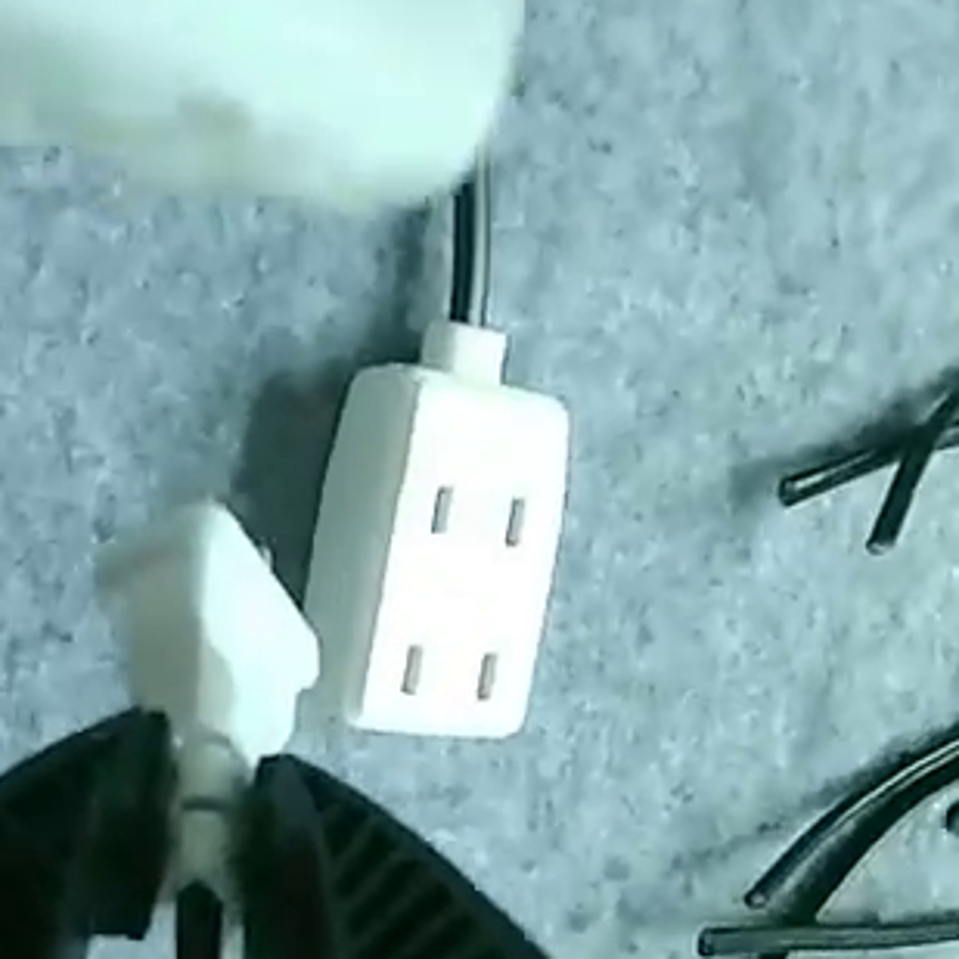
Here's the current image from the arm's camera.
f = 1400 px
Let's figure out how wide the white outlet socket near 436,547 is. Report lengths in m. It measures about 0.032 metres.
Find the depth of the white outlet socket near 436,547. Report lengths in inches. About 7.0 inches from the camera.
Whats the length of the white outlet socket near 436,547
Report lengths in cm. Looks like 5.1 centimetres.
